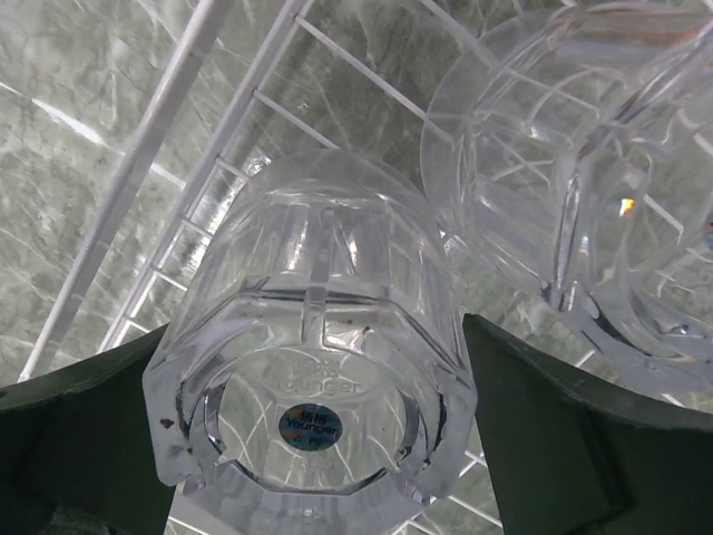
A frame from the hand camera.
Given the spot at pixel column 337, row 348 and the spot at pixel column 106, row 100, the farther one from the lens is the spot at pixel column 106, row 100.
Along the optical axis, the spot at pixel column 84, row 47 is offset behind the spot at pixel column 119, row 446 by 8.7 cm.
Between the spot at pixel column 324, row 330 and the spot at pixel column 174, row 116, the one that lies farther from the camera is the spot at pixel column 174, row 116.
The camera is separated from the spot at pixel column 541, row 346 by 23.7 cm.
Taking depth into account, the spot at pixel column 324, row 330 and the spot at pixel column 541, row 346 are 18.9 cm apart.
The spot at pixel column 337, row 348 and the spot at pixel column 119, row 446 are 5.1 cm apart.
